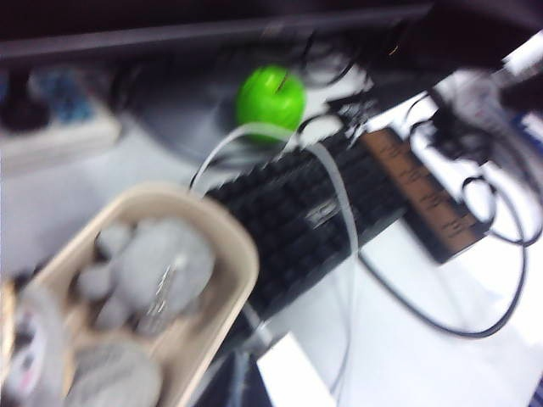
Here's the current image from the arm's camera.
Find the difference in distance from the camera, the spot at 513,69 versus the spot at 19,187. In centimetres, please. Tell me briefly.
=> The spot at 513,69 sits 25.9 cm further back.
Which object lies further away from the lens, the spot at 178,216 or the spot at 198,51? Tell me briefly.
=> It's the spot at 198,51.
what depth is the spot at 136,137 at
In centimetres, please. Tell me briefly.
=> About 42.3 cm from the camera.
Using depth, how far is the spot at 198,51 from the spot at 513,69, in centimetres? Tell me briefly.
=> That's roughly 48.5 cm.
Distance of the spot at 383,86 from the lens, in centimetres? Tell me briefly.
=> 65.4 cm or so.
